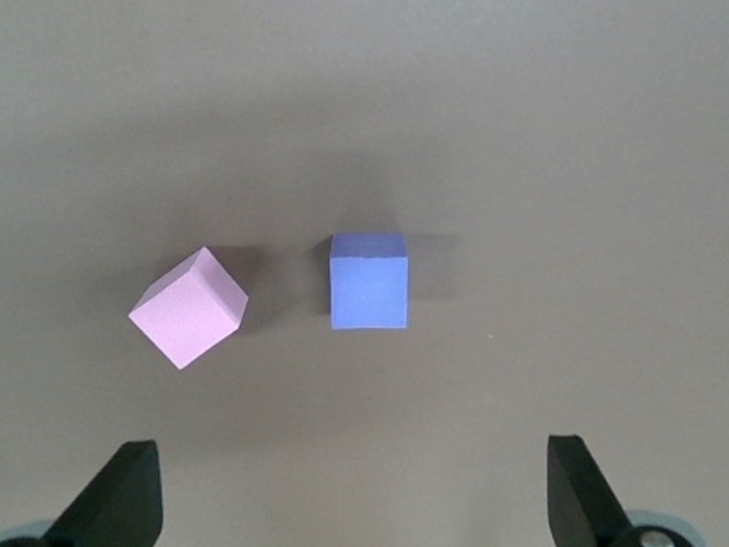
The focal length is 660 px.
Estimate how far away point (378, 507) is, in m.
0.635
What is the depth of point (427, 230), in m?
0.562
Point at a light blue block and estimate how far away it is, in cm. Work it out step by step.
Pixel: (369, 262)
Endpoints: (368, 233), (368, 327)
Span in pixels = 327 - 233 = 94 px
Physical span ≈ 7.7 cm
Distance from the camera = focal length · physical span / span in pixels = 660 · 7.7 / 94 = 54.1 cm
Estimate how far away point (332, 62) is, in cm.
52.0
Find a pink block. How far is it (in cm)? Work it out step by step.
Pixel: (192, 308)
Endpoints: (153, 341), (230, 276)
Span in pixels = √((230 - 153)² + (341 - 276)²) = 101 px
Physical span ≈ 7.8 cm
Distance from the camera = focal length · physical span / span in pixels = 660 · 7.8 / 101 = 51.0 cm
